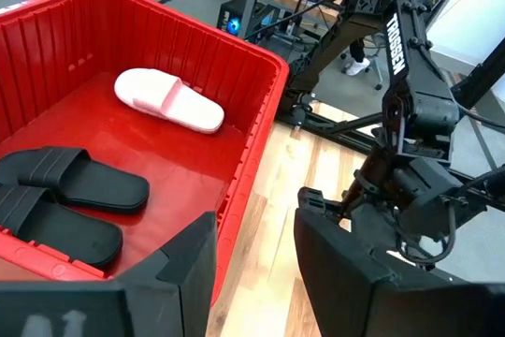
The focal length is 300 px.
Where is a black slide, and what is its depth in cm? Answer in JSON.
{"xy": [91, 185], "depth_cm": 49.1}
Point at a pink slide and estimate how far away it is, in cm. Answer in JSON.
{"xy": [151, 90], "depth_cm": 65.0}
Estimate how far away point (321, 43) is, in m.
0.646
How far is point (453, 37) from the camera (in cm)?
422.2
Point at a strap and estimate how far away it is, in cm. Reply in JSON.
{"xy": [9, 213], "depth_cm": 39.3}
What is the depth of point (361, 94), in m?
3.156
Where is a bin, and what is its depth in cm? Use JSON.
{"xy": [26, 65], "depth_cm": 51.5}
